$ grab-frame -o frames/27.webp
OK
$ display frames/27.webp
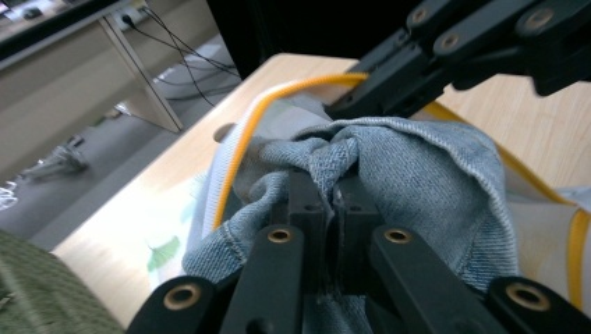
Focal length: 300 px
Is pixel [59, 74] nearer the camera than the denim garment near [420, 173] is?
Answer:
No
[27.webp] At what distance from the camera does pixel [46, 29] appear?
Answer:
0.804 m
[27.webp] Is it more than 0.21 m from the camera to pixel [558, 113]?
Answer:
Yes
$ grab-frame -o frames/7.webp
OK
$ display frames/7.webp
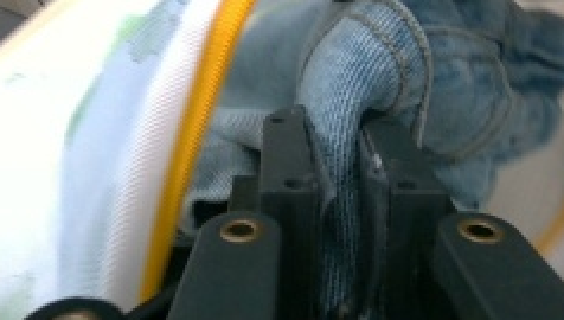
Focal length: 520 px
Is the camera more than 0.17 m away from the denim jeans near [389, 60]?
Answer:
No
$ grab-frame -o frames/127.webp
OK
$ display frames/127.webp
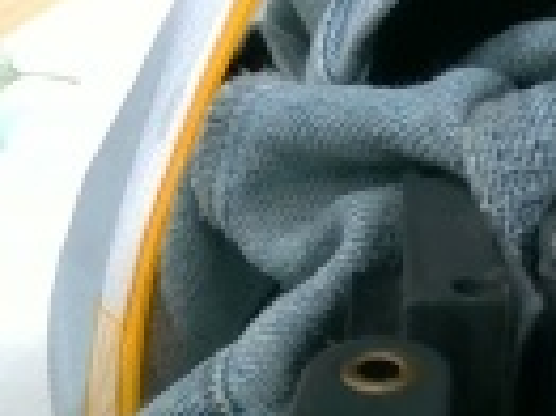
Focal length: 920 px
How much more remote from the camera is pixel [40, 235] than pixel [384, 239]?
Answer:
0.296 m
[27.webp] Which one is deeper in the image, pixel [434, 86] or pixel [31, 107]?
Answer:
Pixel [31, 107]
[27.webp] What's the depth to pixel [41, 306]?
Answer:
0.221 m
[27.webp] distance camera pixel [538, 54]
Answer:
0.089 m
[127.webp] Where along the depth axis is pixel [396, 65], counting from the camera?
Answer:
0.126 m
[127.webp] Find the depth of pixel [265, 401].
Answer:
0.091 m
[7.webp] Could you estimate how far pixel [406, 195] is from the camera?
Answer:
0.077 m
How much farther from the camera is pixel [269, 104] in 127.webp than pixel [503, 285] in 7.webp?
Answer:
0.048 m
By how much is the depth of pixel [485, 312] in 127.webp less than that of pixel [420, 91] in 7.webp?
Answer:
0.031 m
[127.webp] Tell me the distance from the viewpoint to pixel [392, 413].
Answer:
0.066 m
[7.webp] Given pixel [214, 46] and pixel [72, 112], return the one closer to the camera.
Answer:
Pixel [214, 46]
